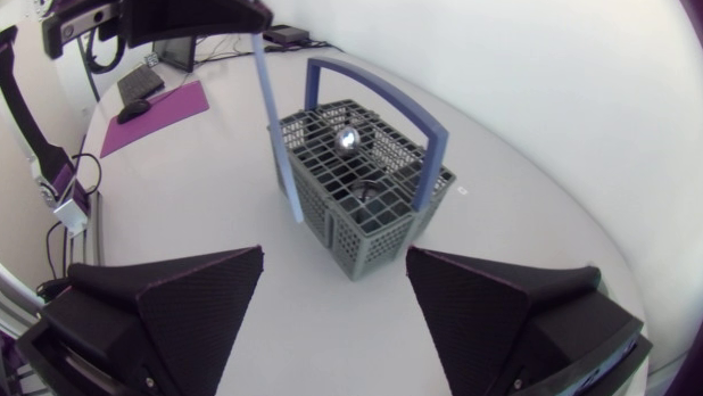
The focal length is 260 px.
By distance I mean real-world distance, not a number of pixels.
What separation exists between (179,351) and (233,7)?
0.13 metres

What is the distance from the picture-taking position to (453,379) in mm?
65

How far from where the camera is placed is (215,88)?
659 millimetres

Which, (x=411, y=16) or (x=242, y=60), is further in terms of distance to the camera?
(x=242, y=60)

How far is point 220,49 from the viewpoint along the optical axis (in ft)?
3.05

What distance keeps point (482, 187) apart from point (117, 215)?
71.2 centimetres

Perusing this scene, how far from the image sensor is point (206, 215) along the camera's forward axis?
36.9 cm

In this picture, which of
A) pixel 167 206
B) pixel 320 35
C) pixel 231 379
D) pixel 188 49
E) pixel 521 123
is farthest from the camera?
pixel 320 35

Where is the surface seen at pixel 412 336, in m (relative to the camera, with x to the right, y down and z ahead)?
(0.077, 0.172, 0.283)

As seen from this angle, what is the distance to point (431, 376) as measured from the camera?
248 millimetres

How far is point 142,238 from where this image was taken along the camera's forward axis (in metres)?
0.32

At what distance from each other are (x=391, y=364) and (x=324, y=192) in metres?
0.22

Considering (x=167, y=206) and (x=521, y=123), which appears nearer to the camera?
(x=167, y=206)

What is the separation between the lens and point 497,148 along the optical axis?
0.56 meters

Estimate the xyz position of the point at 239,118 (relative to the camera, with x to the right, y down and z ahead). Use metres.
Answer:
(-0.263, -0.185, 0.548)

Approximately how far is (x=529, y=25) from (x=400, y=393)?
2.352 feet

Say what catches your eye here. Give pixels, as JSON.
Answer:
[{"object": "hanging utensil", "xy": [273, 120]}]

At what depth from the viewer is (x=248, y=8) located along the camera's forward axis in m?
0.09
